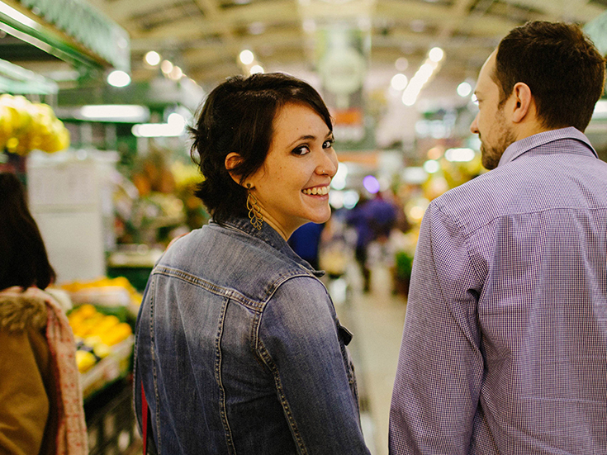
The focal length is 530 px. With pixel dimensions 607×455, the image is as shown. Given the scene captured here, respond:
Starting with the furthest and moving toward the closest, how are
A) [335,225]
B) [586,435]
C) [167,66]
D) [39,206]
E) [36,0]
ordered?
[335,225] > [167,66] > [39,206] > [36,0] > [586,435]

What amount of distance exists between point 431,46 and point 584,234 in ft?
53.0

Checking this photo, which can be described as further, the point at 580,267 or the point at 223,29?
the point at 223,29

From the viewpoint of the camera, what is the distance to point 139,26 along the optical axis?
13622 mm

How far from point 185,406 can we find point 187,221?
6227 millimetres

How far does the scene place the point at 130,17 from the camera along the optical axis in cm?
1285

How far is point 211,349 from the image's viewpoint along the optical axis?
1.11 m

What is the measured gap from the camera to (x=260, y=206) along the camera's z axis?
1.26 m

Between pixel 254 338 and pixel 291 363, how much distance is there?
0.09m

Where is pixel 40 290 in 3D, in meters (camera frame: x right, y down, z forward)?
(-0.89, 0.21, 1.82)

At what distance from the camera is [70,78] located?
13.0 ft

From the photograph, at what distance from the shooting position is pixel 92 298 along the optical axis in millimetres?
4287

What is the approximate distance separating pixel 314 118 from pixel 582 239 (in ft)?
2.14

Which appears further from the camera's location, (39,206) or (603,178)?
(39,206)

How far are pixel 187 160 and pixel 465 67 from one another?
41.8 ft

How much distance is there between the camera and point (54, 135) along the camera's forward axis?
3.71 metres

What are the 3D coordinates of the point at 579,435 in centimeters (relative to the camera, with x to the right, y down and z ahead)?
(59, 44, 108)

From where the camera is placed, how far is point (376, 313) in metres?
8.80

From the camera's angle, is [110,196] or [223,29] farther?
[223,29]

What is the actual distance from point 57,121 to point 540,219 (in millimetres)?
3590

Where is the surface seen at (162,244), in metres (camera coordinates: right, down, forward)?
(-1.79, 0.22, 6.81)

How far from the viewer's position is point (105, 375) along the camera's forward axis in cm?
343

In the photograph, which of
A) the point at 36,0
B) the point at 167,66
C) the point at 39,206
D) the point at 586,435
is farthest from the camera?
the point at 167,66
